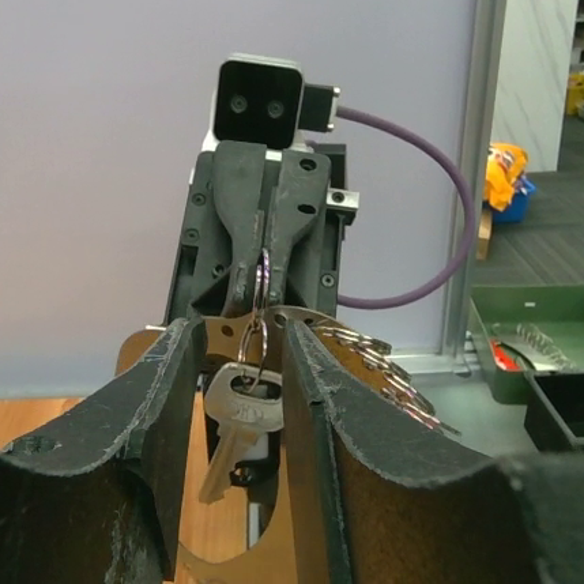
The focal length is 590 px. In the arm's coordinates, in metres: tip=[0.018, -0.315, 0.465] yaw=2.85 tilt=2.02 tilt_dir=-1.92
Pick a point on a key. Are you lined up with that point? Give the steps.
Key: pixel (249, 417)
Where the gripper would land, going straight down: (240, 368)
Gap right in the picture ≈ 0.001 m
Gap up in the picture ≈ -0.008 m
Picture right, in the arm's axes = (cos(yaw), sin(yaw)) = (cos(2.85), sin(2.85)) = (-0.958, 0.287)
Picture up, in the arm's axes = (-sin(yaw), cos(yaw)) = (-0.287, -0.958)
Move = gap right × picture right + gap up × picture up = 0.001 × (-0.958, 0.287) + (-0.008) × (-0.287, -0.958) = (0.001, 0.008) m
New position = tip + move = (0.018, -0.315) + (0.001, 0.008) = (0.019, -0.307) m
Distance to move = √(0.001² + 0.008²) = 0.008 m
Lined up (within 0.02 m)? 0.008 < 0.02, so yes
